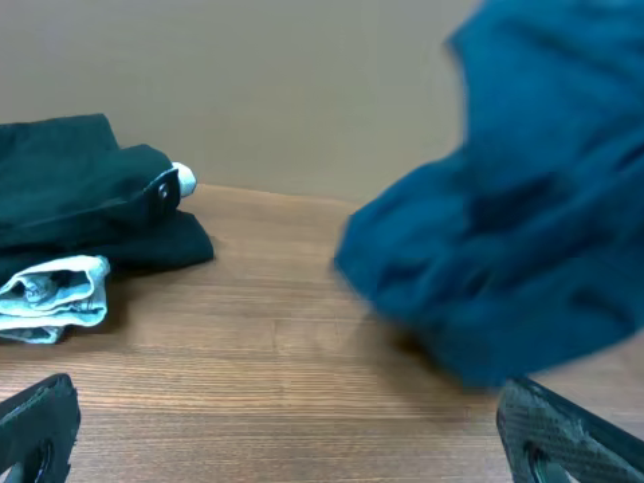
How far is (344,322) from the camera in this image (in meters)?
0.408

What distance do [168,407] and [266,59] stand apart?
16.36 inches

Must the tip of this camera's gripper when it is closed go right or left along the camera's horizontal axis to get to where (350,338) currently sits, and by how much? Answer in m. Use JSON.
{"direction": "right", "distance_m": 0.033}

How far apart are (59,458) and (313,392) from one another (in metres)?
0.257

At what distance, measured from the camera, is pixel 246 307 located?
1.288 feet

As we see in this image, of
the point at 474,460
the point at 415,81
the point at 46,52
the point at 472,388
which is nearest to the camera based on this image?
the point at 474,460

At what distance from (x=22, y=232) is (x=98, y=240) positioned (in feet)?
0.182

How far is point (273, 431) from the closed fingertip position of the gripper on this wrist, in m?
0.216

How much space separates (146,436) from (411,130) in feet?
1.660

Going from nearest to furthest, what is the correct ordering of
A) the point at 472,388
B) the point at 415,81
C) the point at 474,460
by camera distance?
the point at 474,460, the point at 472,388, the point at 415,81

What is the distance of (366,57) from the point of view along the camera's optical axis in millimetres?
551

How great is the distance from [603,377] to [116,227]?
0.467 metres

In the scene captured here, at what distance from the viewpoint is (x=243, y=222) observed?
0.531 metres

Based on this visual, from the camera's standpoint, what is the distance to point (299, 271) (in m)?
0.465

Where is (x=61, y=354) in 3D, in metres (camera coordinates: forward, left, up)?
(0.296, 0.186, -0.081)

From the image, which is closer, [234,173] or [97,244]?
[97,244]

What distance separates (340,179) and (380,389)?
1.182 ft

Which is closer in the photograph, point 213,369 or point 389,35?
point 213,369

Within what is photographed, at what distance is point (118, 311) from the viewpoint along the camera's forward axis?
347 millimetres

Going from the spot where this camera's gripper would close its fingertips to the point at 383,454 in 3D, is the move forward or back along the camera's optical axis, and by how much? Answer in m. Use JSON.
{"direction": "forward", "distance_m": 0.201}

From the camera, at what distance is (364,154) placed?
625 millimetres

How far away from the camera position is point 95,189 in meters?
0.331

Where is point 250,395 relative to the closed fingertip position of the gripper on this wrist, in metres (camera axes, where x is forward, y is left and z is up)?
(0.214, 0.044, -0.076)

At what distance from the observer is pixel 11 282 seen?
0.270 meters

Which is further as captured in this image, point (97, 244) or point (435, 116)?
point (435, 116)

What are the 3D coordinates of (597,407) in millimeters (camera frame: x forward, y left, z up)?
(393, -240, -145)

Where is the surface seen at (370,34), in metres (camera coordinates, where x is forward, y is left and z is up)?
(0.536, -0.059, 0.253)
